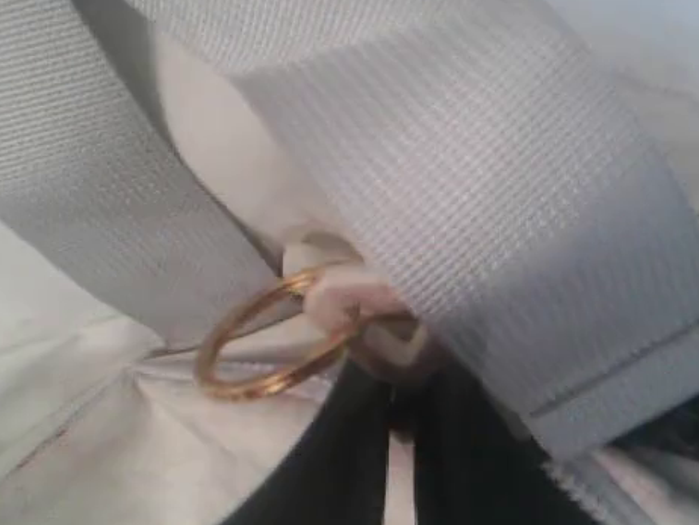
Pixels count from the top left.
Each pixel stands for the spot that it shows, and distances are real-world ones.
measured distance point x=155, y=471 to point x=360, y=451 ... 13.7 cm
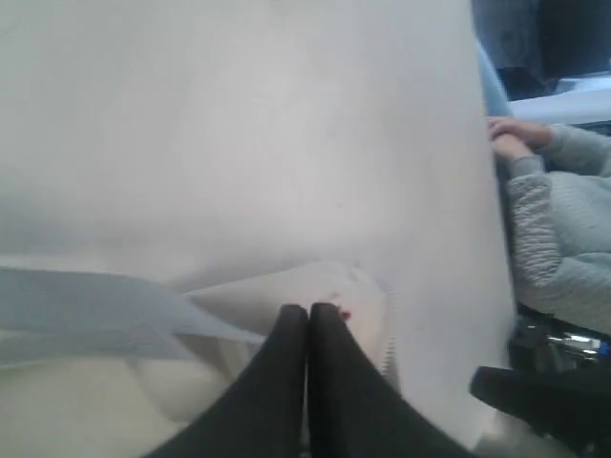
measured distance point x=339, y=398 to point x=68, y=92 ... 20.5 cm
